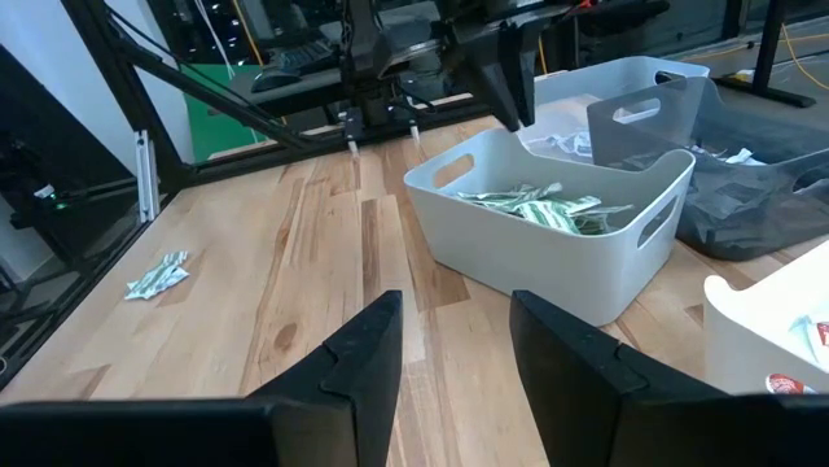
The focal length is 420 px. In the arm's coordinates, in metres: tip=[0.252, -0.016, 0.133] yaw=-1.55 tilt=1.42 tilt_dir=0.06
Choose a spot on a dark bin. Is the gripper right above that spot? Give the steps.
Dark bin: at (764, 195)
Where the gripper would land: below the picture
Gap right in the picture ≈ 0.223 m
Gap up in the picture ≈ 0.194 m
Picture right, in the arm's axes = (cos(yaw), sin(yaw)) = (cos(-1.55), sin(-1.55)) = (0.021, -1.000)
Picture up, in the arm's axes = (-sin(yaw), cos(yaw)) = (1.000, 0.021)
Move = gap right × picture right + gap up × picture up = 0.223 × (0.021, -1.000) + 0.194 × (1.000, 0.021) = (0.199, -0.219) m
Target = tip + move = (0.252, -0.016) + (0.199, -0.219) = (0.451, -0.235) m
Length of the move = √(0.199² + (-0.219)²) = 0.296 m
Lined up (within 0.02 m)? 0.296 ≥ 0.02, so no
